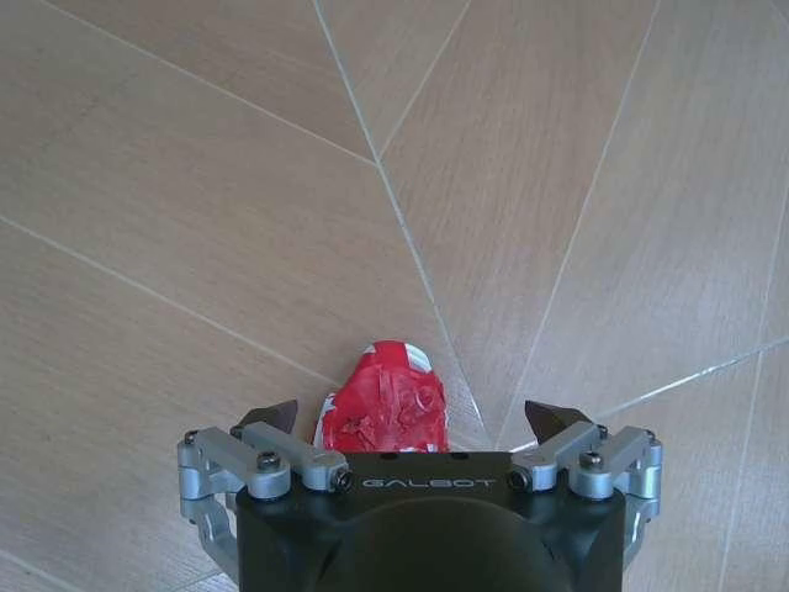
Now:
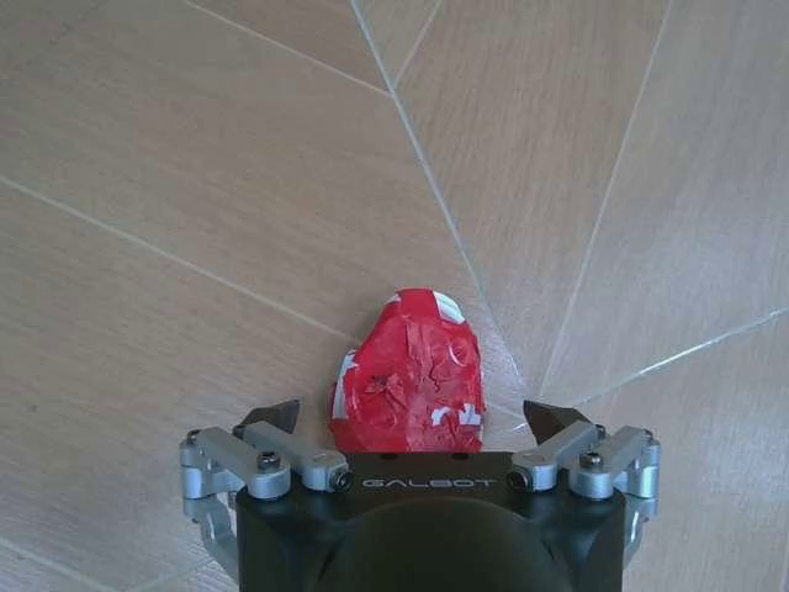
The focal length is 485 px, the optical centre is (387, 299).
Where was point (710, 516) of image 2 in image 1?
[652, 551]
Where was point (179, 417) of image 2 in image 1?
[176, 449]
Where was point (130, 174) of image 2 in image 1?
[143, 231]
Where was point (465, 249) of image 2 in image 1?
[437, 304]
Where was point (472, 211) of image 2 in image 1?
[445, 269]
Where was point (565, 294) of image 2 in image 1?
[525, 345]
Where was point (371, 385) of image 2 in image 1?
[346, 426]
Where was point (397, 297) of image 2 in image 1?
[372, 349]
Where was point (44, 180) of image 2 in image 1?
[69, 235]
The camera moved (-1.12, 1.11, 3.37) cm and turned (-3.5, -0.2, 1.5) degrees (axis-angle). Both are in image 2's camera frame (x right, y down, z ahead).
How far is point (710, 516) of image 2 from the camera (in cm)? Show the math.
In image 1: (652, 551)
Lens distortion: small
Without the rotation = (652, 551) rotated by (3.5, 0.2, -1.5) degrees = (653, 508)
Shift in x = 653 - 710 = -57 px
Pixels from centre = 653 - 387 = 266 px
Depth = (focal length · move right - pixels from centre · move ahead) / shift = (485 · (-1.12) - 266 · 3.37) / (-57) = (-543.2 - 896.42) / (-57) = -1439.62 / (-57) = 25.3 cm
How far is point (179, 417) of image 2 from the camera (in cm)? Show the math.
In image 1: (176, 449)
Lens distortion: small
Without the rotation = (176, 449) rotated by (3.5, 0.2, -1.5) degrees = (185, 422)
Shift in x = 185 - 179 = 6 px, too small to triangulate
Estimated depth ≈ 22.6 cm
